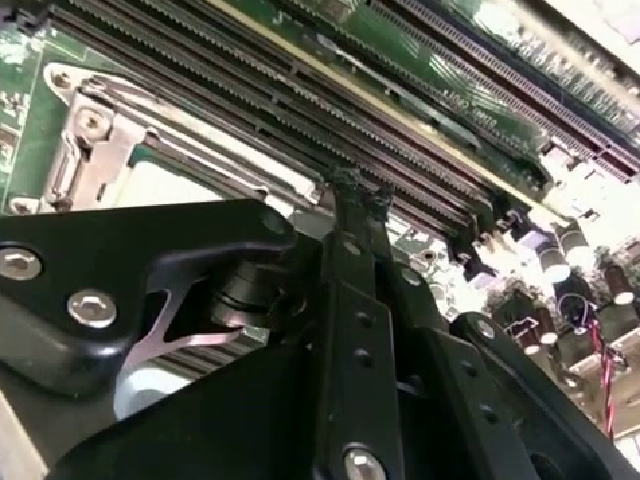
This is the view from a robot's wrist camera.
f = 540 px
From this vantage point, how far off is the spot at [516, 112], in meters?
Roughly 0.145 meters from the viewpoint.
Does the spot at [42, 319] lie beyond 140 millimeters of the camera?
nope
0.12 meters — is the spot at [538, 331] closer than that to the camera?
nope
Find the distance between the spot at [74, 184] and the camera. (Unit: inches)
Close to 6.5 inches.
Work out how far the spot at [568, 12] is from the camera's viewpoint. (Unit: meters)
0.062 meters.
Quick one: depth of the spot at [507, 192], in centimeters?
Roughly 15.3 centimeters.
